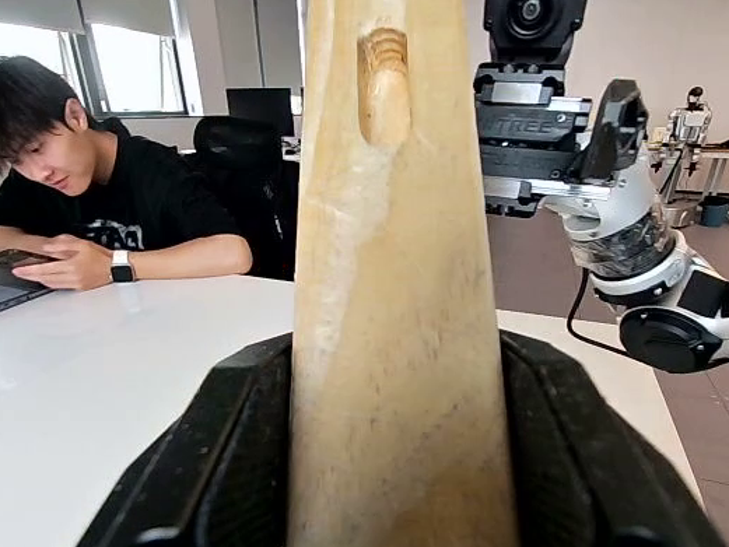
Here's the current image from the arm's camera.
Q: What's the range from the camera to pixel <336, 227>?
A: Pixel <336, 227> sits about 8.0cm away.
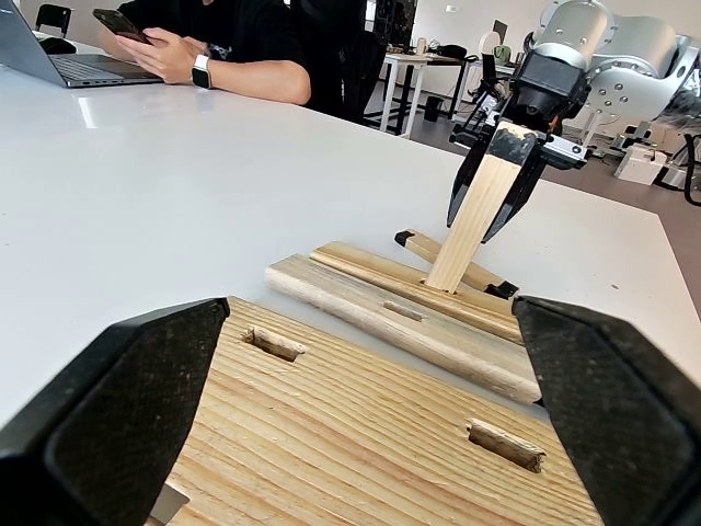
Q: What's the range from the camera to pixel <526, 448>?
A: Pixel <526, 448> sits about 17.5cm away.
